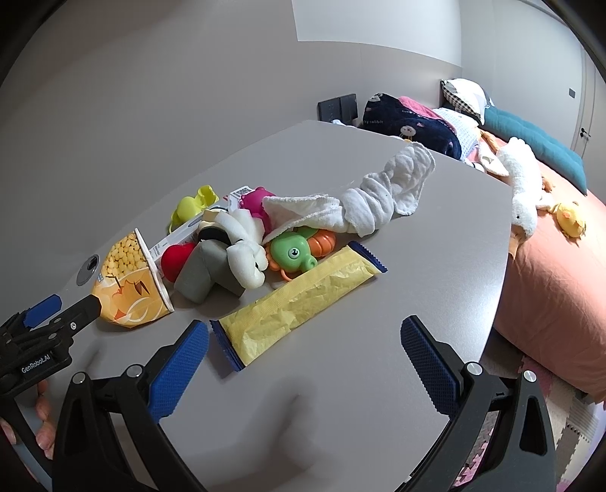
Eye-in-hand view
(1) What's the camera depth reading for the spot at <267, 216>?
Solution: approximately 22.1 cm
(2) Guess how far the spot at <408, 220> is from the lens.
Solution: approximately 25.2 cm
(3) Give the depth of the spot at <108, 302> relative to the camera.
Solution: approximately 17.2 cm
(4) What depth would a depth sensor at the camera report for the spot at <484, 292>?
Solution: approximately 17.7 cm
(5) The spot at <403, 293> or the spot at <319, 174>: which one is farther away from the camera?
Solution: the spot at <319, 174>
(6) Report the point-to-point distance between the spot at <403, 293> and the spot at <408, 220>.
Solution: approximately 10.1 cm
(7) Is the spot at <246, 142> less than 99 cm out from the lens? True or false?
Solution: true
